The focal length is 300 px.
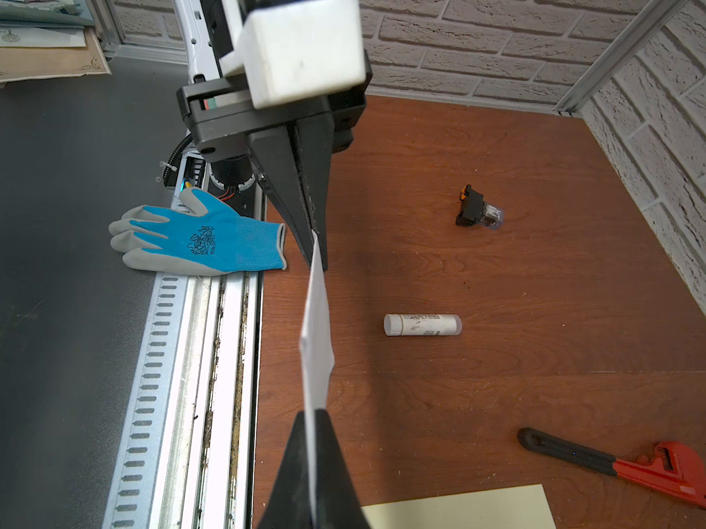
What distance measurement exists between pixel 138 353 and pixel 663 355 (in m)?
0.724

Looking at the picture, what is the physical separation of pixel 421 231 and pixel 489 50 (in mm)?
449

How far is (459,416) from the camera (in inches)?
15.25

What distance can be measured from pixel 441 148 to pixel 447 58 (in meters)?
0.220

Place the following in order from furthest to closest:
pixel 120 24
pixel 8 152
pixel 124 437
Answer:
pixel 120 24 → pixel 8 152 → pixel 124 437

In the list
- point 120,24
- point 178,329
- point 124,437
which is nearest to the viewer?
point 124,437

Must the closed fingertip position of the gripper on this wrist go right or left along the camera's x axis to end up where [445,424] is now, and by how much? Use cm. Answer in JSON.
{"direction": "right", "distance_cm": 12.1}

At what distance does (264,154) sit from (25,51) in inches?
25.03

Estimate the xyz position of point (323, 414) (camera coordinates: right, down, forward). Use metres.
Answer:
(-0.010, 0.042, 0.089)

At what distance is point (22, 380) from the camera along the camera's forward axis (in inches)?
10.66

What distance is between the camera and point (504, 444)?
0.388 meters

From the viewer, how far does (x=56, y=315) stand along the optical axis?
30.3 cm

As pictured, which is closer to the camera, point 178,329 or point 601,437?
point 178,329

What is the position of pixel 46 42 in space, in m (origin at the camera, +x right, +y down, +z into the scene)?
(-0.528, -0.360, 0.431)

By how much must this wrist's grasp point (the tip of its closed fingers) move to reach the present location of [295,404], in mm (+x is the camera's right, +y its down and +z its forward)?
(-54, 104, 247)

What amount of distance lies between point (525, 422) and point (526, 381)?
0.161 ft

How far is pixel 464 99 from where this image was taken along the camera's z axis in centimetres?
76.4

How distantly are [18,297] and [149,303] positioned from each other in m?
0.148

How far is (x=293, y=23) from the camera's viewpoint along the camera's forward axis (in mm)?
74

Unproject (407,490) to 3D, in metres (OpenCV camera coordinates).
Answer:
(0.055, 0.229, 0.337)

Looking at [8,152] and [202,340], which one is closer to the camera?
[202,340]

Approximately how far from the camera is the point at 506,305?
1.566ft

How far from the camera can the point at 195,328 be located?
34.2cm

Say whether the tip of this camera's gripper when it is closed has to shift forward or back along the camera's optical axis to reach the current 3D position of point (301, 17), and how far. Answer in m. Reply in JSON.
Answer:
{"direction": "back", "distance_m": 0.020}

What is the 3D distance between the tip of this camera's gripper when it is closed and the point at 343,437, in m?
0.281

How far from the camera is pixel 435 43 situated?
0.635 meters

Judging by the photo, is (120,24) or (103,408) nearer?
(103,408)
